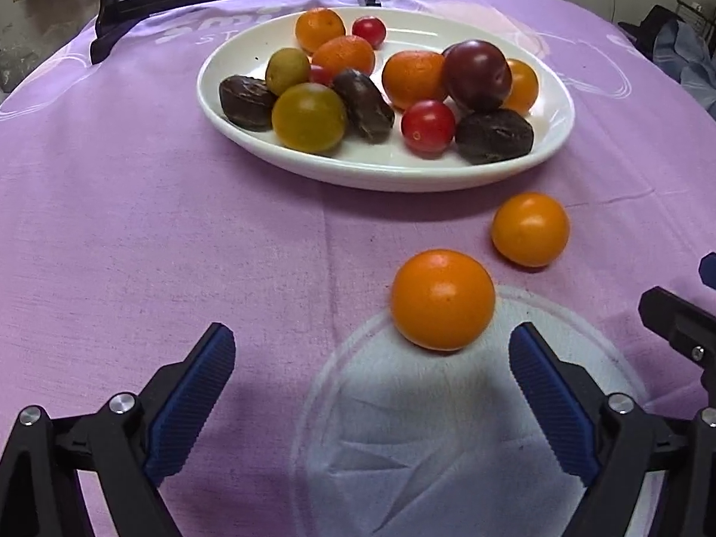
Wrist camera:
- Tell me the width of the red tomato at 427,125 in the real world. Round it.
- 1 inch.
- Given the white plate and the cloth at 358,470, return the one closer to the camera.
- The cloth.
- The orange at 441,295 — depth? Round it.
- 5 inches.
